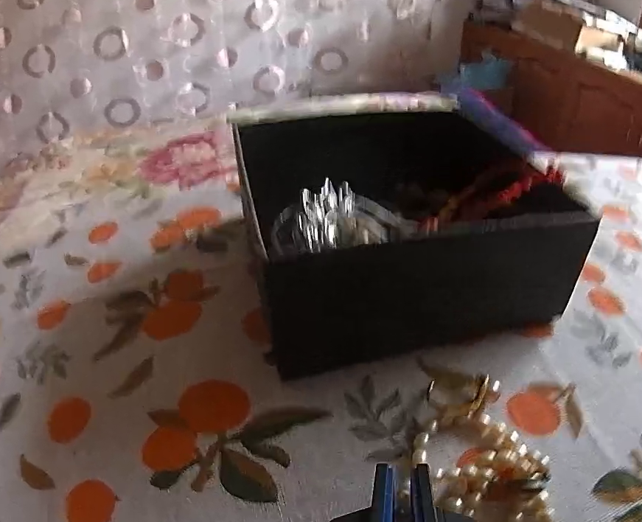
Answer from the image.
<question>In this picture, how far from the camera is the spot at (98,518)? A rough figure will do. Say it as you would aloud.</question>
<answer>five inches</answer>
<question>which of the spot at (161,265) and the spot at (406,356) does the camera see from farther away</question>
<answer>the spot at (161,265)</answer>
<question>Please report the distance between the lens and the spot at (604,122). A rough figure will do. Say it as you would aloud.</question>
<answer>fifty-two inches</answer>
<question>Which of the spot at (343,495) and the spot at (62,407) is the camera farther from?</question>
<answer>the spot at (62,407)</answer>
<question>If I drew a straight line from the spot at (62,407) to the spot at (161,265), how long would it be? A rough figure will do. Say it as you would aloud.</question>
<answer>four inches</answer>
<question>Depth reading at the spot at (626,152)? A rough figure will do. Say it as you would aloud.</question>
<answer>forty-nine inches</answer>
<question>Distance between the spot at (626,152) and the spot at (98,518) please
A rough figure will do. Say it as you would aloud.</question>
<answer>sixty-four inches</answer>
